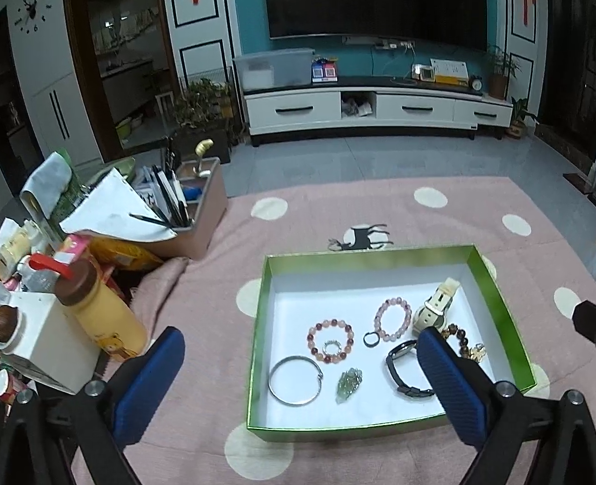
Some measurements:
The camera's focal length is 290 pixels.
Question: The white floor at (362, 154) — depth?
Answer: That's 166.4 centimetres.

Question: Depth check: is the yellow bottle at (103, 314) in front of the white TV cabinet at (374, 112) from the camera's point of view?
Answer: Yes.

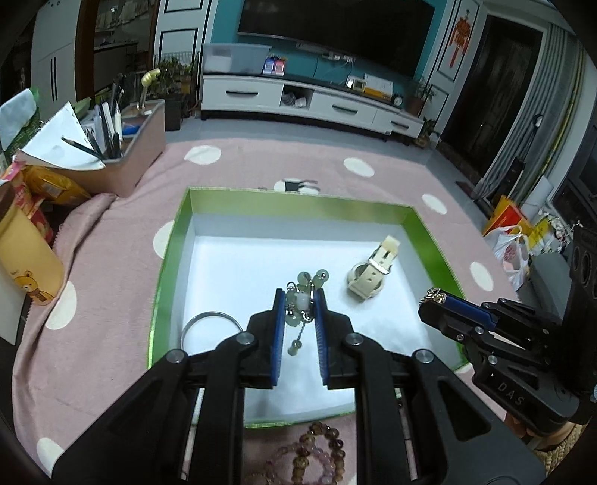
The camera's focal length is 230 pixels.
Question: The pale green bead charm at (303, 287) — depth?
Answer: That's 13.2 centimetres.

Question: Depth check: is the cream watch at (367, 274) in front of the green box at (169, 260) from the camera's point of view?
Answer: No.

